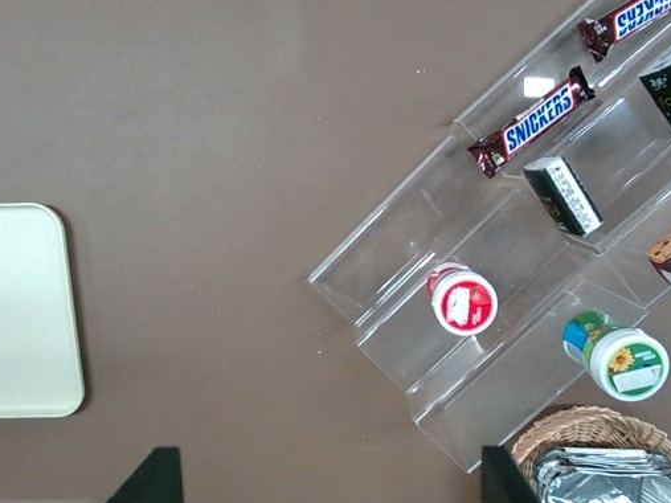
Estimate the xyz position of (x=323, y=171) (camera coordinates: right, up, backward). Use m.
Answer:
(-0.013, 0.090, -0.598)

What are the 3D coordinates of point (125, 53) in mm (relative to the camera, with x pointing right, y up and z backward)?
(-228, 215, -599)

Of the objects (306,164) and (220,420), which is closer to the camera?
(306,164)

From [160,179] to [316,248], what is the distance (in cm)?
19.3

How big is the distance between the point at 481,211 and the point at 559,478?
0.318m

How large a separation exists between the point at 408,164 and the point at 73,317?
0.431 meters

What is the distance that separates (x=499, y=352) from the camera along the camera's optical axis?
1.683ft

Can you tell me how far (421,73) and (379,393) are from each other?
14.73 inches

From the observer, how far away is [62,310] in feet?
2.104

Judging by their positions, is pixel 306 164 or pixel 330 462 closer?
pixel 306 164

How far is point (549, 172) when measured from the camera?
1.346ft

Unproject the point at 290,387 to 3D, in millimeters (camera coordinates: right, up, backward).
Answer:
(-54, -164, -634)

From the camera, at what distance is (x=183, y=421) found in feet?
2.133

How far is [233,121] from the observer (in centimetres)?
59.8

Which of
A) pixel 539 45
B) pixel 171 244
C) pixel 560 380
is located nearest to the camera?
pixel 560 380

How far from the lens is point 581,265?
49.1 centimetres

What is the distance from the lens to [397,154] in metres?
0.589

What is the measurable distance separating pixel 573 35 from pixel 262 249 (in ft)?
1.353

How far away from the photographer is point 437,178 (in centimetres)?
58.6

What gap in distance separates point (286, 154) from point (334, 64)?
0.110m

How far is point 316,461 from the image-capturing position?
645 millimetres

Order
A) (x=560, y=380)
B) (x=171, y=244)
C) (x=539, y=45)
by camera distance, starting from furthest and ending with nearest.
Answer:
(x=171, y=244), (x=539, y=45), (x=560, y=380)
